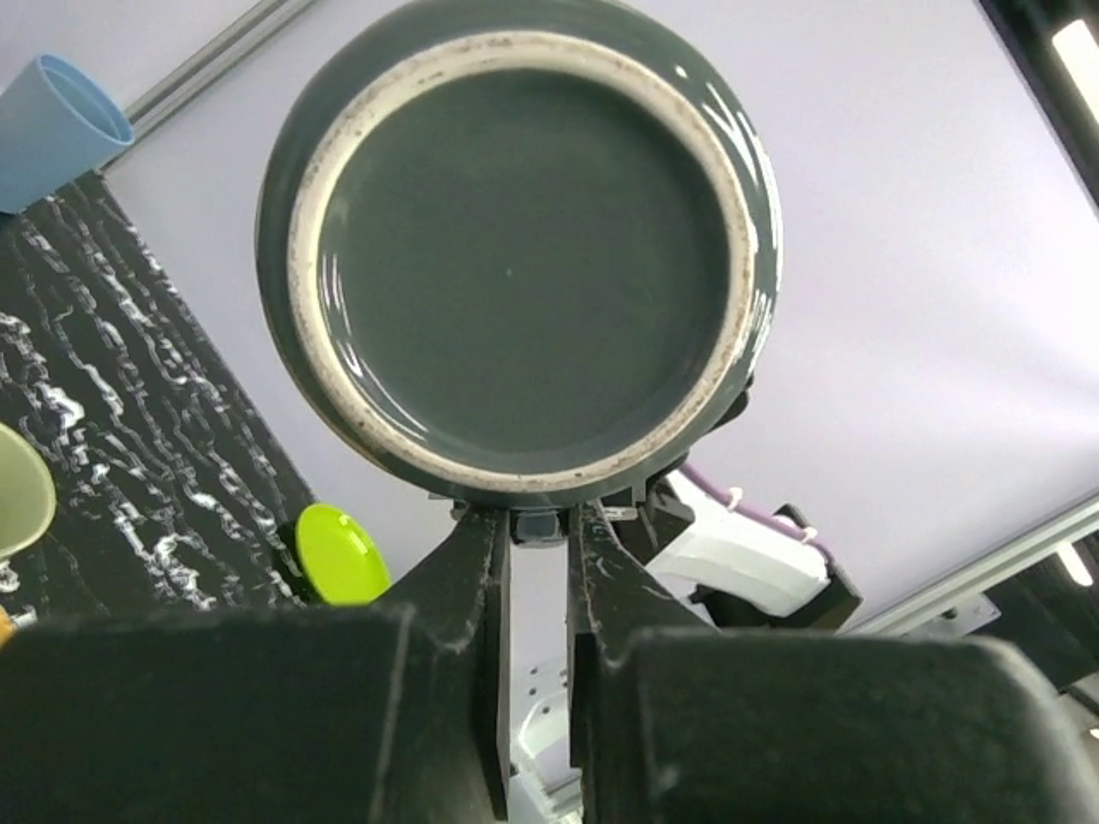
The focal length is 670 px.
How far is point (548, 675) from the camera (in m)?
0.558
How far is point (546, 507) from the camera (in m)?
0.123
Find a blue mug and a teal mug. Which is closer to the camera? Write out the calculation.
Blue mug: pixel (62, 127), depth ≈ 55.3 cm
Teal mug: pixel (521, 227), depth ≈ 10.6 cm
Depths: 10.6 < 55.3
Closer: teal mug
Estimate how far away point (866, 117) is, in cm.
75.8
